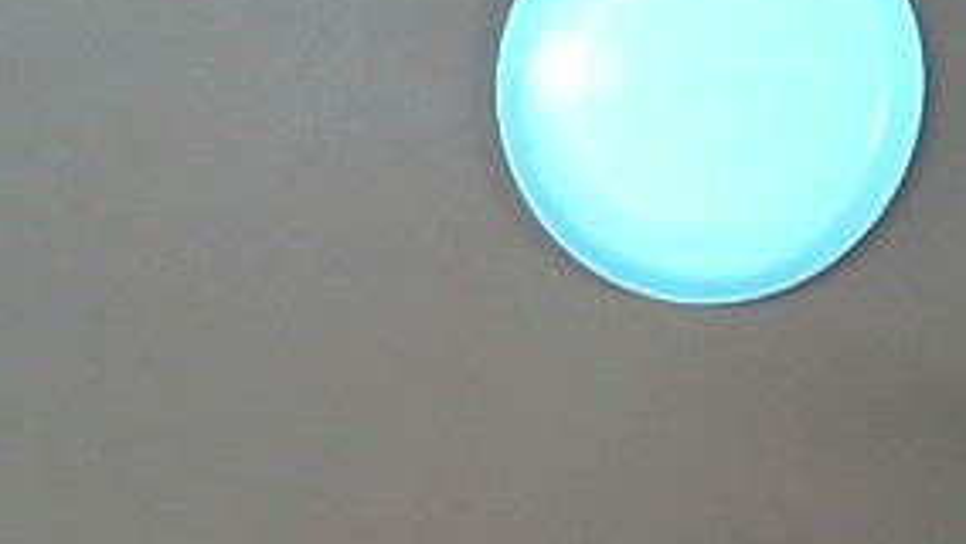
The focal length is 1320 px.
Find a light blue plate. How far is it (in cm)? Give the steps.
Position in the image: (712, 79)
Opposite edges: (498, 85), (923, 85)
Apparent size = 923 - 498 = 425 px
Physical size ≈ 18.6 cm
Depth = focal length * physical size / apparent size = 1320 * 18.6 / 425 = 57.8 cm
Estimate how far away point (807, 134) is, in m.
0.586
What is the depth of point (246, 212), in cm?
61.7
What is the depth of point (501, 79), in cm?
57.9
